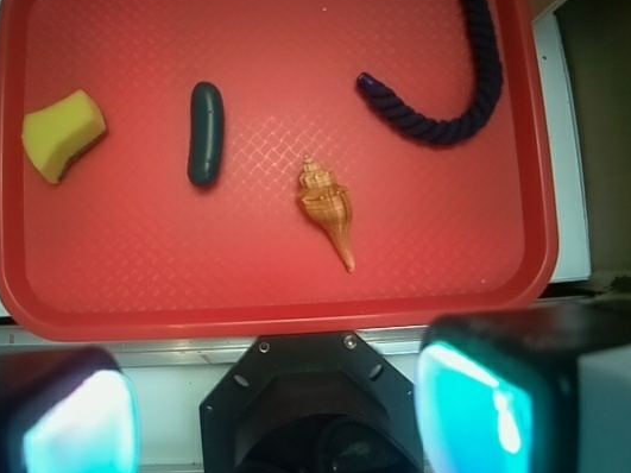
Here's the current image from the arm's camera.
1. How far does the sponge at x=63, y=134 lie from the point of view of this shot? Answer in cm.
26.1 centimeters
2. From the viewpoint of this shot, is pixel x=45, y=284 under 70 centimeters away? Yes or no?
Yes
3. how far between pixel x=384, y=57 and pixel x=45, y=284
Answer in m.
0.314 meters
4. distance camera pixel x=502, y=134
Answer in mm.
317 millimeters
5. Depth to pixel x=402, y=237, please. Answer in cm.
30.3 centimeters
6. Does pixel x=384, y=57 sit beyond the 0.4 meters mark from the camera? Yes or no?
No
